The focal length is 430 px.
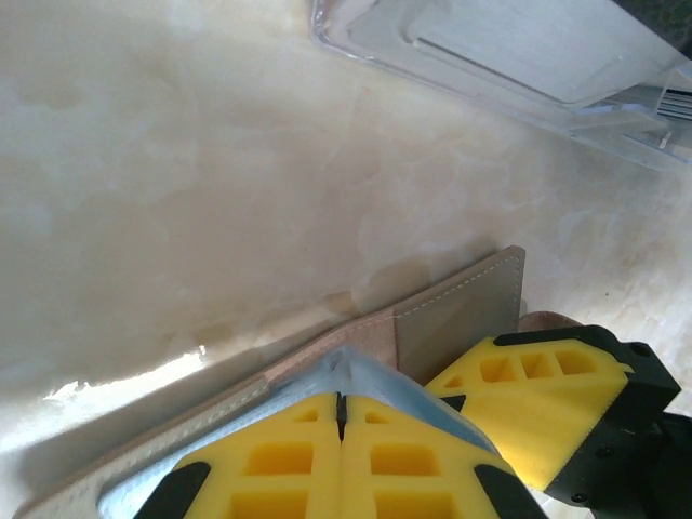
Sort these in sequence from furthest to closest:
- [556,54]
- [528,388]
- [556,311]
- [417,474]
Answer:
1. [556,311]
2. [528,388]
3. [556,54]
4. [417,474]

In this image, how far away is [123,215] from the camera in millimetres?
86

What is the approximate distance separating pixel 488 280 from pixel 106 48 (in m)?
0.126

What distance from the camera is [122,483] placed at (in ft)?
0.324

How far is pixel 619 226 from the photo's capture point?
7.77 inches

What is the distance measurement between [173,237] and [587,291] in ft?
0.620

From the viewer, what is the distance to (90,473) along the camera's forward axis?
95 mm

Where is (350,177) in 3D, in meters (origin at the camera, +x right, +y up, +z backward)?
(0.003, 0.022, -0.112)

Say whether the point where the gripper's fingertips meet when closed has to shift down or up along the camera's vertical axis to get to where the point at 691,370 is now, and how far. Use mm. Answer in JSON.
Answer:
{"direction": "down", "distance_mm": 49}

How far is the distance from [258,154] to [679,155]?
0.215 m

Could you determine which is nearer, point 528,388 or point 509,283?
point 528,388

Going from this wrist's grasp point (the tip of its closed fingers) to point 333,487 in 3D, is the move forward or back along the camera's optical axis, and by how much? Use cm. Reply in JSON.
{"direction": "back", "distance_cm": 3.6}

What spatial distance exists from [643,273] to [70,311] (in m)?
0.262

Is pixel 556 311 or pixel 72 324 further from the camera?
pixel 556 311

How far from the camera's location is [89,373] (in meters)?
0.092

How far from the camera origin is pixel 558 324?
178 millimetres

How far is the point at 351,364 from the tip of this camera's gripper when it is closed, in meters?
0.027

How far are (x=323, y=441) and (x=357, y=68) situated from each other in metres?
0.084

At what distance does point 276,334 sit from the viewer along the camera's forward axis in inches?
4.53

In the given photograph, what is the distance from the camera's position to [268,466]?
0.071 m

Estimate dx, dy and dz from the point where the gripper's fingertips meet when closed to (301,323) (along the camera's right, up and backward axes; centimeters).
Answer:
(-1.1, 1.7, -2.4)

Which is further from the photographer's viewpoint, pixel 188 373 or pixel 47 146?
pixel 188 373

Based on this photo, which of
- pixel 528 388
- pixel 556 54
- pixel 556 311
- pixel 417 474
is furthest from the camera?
pixel 556 311

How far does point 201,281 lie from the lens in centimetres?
9.9

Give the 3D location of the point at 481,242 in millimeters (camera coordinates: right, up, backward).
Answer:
(50, 7, -148)

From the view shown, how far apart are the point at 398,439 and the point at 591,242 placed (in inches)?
6.35

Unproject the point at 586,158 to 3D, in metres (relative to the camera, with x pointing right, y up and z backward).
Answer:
(0.098, 0.041, -0.166)
